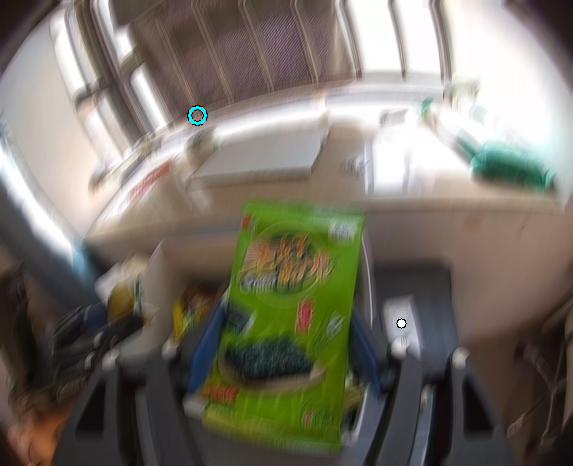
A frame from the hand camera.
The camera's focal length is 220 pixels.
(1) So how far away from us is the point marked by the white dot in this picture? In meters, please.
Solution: 0.241 m
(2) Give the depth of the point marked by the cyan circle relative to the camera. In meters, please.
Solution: 0.587 m
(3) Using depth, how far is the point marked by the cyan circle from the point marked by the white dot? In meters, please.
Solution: 0.763 m
